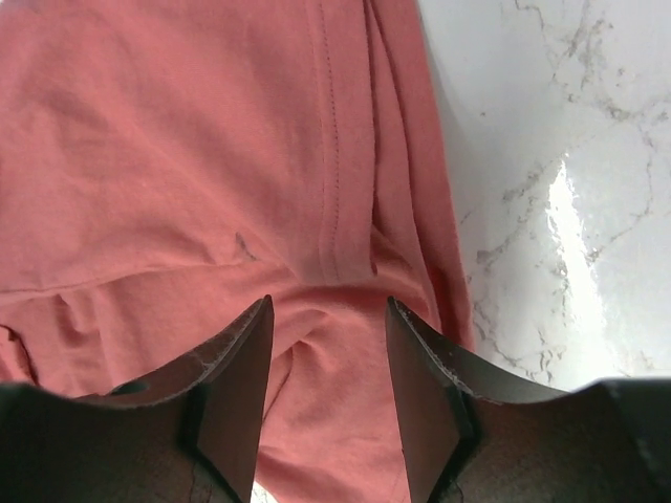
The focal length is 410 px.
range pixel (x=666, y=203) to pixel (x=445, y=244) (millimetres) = 70
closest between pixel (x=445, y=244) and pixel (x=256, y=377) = pixel (x=256, y=377)
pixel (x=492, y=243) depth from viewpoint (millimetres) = 152
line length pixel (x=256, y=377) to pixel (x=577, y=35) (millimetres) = 140
